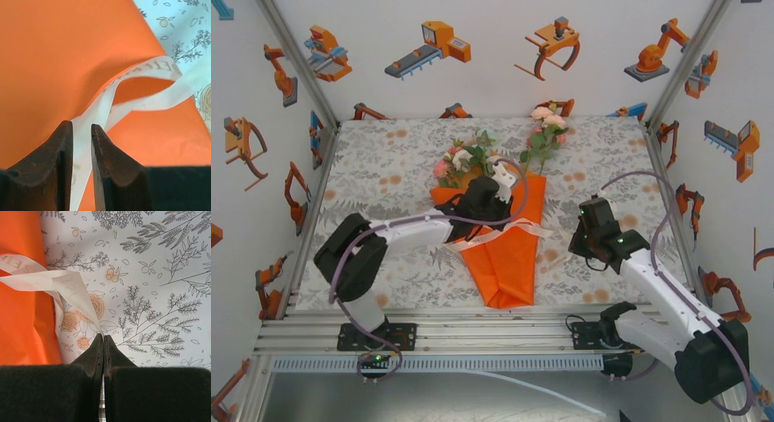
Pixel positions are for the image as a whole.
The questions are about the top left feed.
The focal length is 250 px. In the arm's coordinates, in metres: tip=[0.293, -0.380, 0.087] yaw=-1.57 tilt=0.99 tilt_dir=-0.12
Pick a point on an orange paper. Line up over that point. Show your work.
Orange paper: at (4, 57)
Spot straight below the gripper: (74, 127)
Error right in the picture ≈ -0.050 m
Error up in the picture ≈ 0.050 m
Picture right, in the arm's axes = (cos(yaw), sin(yaw)) = (cos(-1.57), sin(-1.57)) = (0.001, -1.000)
Picture up, in the arm's axes = (-sin(yaw), cos(yaw)) = (1.000, 0.001)
Move = error right * picture right + error up * picture up = -0.050 * (0.001, -1.000) + 0.050 * (1.000, 0.001) = (0.050, 0.050) m
Target = tip + move = (0.293, -0.380) + (0.050, 0.050) = (0.343, -0.330) m
Length of the move = sqrt(0.050^2 + 0.050^2) = 0.071 m
Lined up before moving (within 0.02 m)? 0.071 >= 0.02, so no
